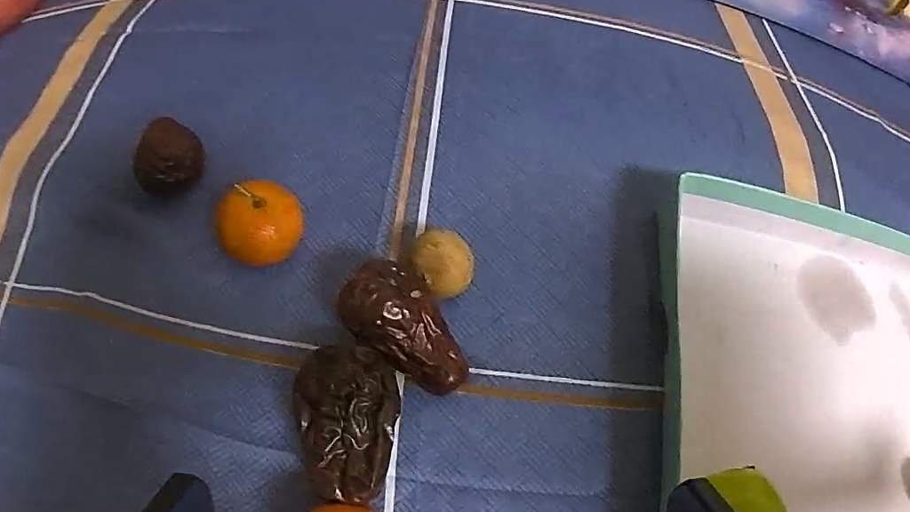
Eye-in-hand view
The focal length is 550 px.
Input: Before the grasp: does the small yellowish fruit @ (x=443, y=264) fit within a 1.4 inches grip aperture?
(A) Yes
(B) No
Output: (A) Yes
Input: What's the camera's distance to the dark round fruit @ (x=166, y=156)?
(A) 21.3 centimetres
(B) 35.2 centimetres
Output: (A) 21.3 centimetres
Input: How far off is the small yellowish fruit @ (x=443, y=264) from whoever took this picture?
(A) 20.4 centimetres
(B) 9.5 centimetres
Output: (A) 20.4 centimetres
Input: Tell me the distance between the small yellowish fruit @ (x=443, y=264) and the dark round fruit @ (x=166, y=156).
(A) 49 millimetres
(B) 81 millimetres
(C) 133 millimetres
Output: (C) 133 millimetres
